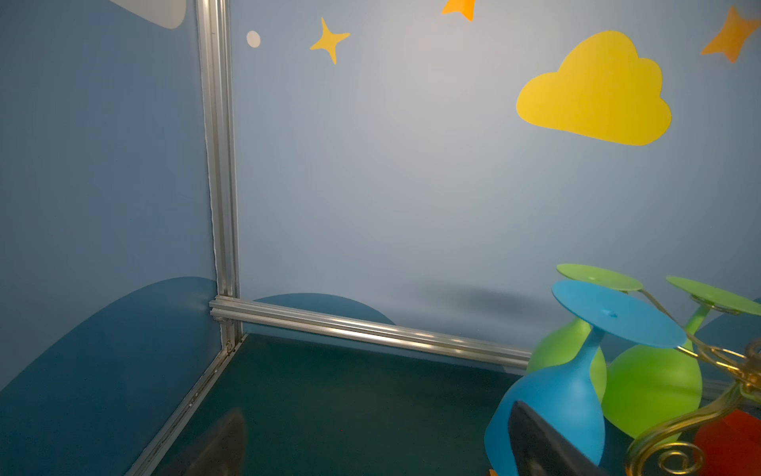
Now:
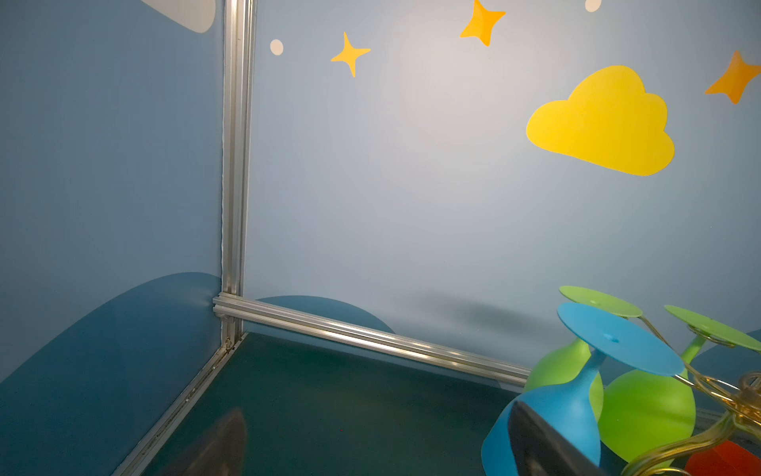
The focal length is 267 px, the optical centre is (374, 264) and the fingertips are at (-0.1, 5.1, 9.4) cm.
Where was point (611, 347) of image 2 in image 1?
[610, 323]
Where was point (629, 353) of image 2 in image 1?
[628, 328]
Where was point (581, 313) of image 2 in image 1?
[578, 291]
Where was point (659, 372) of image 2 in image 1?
[661, 345]
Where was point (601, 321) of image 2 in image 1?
[600, 297]
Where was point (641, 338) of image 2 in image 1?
[642, 311]
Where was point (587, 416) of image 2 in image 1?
[589, 396]
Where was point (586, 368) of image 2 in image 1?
[585, 346]
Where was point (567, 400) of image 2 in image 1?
[568, 380]
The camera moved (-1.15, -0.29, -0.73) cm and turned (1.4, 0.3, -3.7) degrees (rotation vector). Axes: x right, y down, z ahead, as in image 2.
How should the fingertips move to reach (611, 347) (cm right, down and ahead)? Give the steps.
In image 1: (610, 323)
Lens distortion: small
Corrected for the turn = (610, 323) rotated by (-1.4, -0.3, 3.7) degrees = (605, 345)
Shift in x = 605 - 611 = -6 px, too small to triangulate
Estimated depth: about 18.3 cm
Right of the camera: about 16.3 cm
Down from the camera: about 5.2 cm
Offset = (right, down, depth) - fingertips = (16.3, 5.2, 18.3) - (-0.1, 5.1, 9.4) = (16.4, 0.1, 8.9) cm
Between the fingers? no
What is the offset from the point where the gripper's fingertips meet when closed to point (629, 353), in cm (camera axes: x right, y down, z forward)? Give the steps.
In image 1: (628, 328)
Lens distortion: small
Corrected for the turn = (628, 328) rotated by (-1.4, -0.3, 3.7) degrees = (622, 351)
Shift in x = 622 - 629 = -7 px, too small to triangulate
Estimated depth: about 18.0 cm
Right of the camera: about 17.2 cm
Down from the camera: about 5.5 cm
Offset = (right, down, depth) - fingertips = (17.2, 5.5, 18.0) - (-0.1, 5.1, 9.4) = (17.3, 0.4, 8.6) cm
Between the fingers? no
